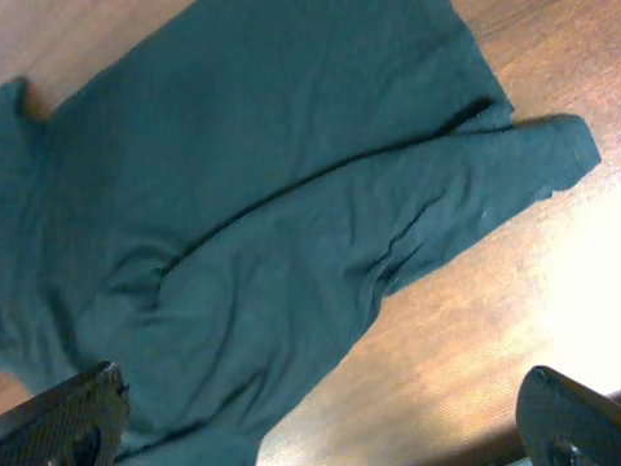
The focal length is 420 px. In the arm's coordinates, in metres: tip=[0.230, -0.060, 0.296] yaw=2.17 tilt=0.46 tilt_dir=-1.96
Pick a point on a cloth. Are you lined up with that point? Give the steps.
Cloth: at (192, 224)
Where the gripper would land: (410, 253)
Offset right in the image ≈ -0.237 m
Offset up in the image ≈ 0.024 m
Image right, in the arm's axes = (cos(yaw), sin(yaw)) = (cos(2.17), sin(2.17)) = (-0.564, 0.826)
Image up, in the arm's axes = (-sin(yaw), cos(yaw)) = (-0.826, -0.564)
Move = offset right × image right + offset up × image up = -0.237 × (-0.564, 0.826) + 0.024 × (-0.826, -0.564) = (0.114, -0.209) m
Target = tip + move = (0.230, -0.060) + (0.114, -0.209) = (0.344, -0.269) m
Length of the move = √(0.114² + (-0.209)²) = 0.238 m
Lined up (within 0.02 m)? 0.238 ≥ 0.02, so no
